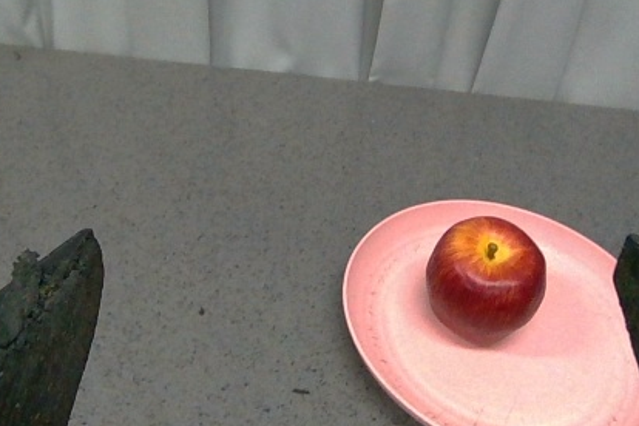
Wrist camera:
Is a small leftward camera yaw a good way to centre the apple?
1) yes 2) no
=> 2)
If I push the salmon-pink plate at pixel (553, 397) from its right side, will it move toward the centre or away from the centre of the photo?
1) toward the centre 2) away from the centre
=> 1)
